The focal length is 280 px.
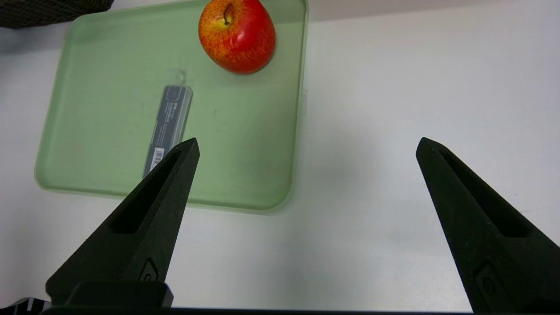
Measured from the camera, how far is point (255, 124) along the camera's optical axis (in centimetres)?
32.9

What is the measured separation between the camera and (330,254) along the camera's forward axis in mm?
280

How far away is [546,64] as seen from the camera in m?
0.260

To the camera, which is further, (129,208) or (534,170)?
(534,170)

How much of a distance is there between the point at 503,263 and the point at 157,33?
451 millimetres

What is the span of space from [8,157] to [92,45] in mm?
218

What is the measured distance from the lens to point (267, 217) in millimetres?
306

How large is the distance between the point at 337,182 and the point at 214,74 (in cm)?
20.5

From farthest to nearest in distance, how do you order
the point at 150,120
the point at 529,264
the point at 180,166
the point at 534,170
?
the point at 150,120
the point at 534,170
the point at 180,166
the point at 529,264

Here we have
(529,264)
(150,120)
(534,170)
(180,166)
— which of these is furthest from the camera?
(150,120)

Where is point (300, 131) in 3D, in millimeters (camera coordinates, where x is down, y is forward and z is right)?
(-30, 314, 20)

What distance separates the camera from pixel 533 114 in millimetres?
255

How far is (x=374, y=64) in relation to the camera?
12.00 inches

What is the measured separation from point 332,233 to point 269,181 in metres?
0.086

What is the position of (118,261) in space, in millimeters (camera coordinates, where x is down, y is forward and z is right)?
(23, 64, -37)

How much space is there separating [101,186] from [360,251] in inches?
13.23

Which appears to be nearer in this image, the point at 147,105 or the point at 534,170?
the point at 534,170

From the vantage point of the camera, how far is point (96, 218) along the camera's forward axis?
368mm

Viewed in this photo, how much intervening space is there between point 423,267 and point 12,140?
0.597 m

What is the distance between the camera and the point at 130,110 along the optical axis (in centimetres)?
38.5

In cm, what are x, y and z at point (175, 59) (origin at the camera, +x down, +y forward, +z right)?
(-13.5, 38.0, -14.4)

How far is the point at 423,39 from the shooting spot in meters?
0.296

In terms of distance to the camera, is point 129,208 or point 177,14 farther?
point 177,14
